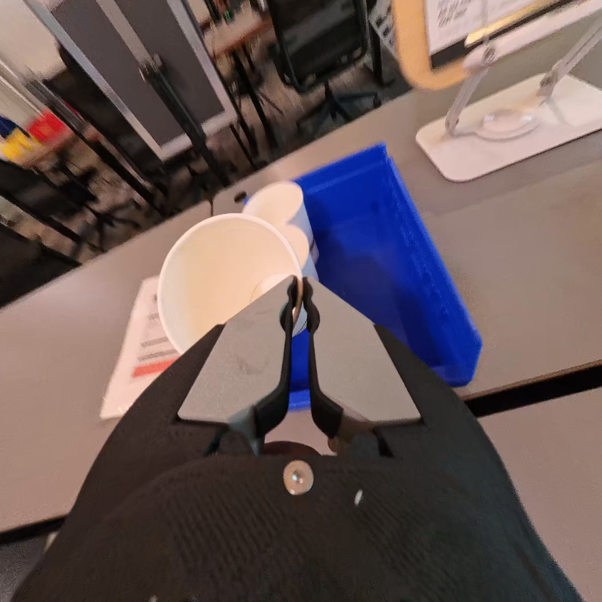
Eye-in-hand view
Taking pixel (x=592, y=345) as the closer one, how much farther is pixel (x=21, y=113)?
about 4317 mm

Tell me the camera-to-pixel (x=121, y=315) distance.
about 538 mm

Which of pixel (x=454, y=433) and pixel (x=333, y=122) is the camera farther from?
pixel (x=333, y=122)

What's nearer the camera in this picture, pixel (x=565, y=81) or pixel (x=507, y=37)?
pixel (x=507, y=37)

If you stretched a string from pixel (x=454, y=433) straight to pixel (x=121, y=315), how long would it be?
about 635 mm

